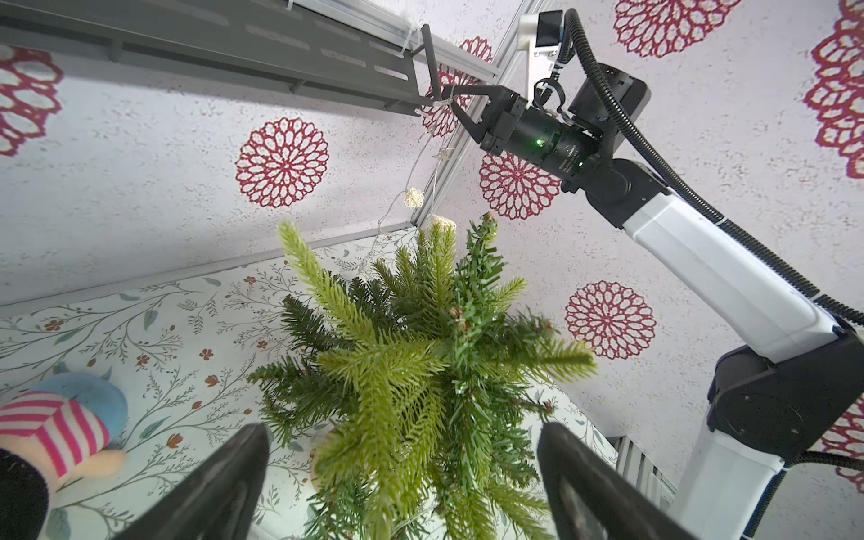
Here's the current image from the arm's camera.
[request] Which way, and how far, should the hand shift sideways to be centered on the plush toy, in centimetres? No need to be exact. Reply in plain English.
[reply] The lateral shift required before the jaws line up with the plush toy is 32 centimetres to the left.
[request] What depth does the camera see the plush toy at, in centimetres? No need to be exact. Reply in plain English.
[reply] The plush toy lies at roughly 28 centimetres from the camera.
